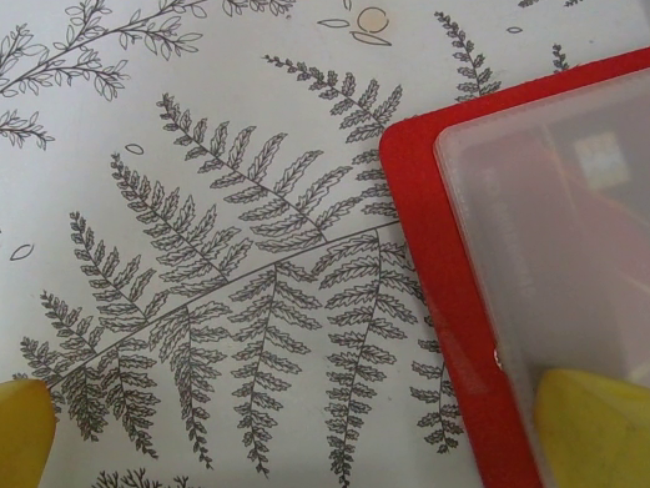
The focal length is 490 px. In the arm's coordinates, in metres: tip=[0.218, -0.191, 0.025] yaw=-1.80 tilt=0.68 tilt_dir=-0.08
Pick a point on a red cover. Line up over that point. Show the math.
Red cover: at (505, 461)
Going straight down, the gripper lands at: (300, 390)
Gap right in the image ~ 0.042 m
Gap up in the image ~ -0.013 m
Image right, in the arm's axes = (cos(yaw), sin(yaw)) = (cos(-1.80), sin(-1.80)) = (-0.227, -0.974)
Image up, in the arm's axes = (-sin(yaw), cos(yaw)) = (0.974, -0.227)
Move = gap right * image right + gap up * image up = 0.042 * (-0.227, -0.974) + (-0.013) * (0.974, -0.227) = (-0.022, -0.038) m
Goal = tip + move = (0.218, -0.191) + (-0.022, -0.038) = (0.196, -0.229) m
Length of the move = sqrt((-0.022)**2 + (-0.038)**2) = 0.044 m
Lined up before the move (within 0.02 m)? 0.044 >= 0.02, so no
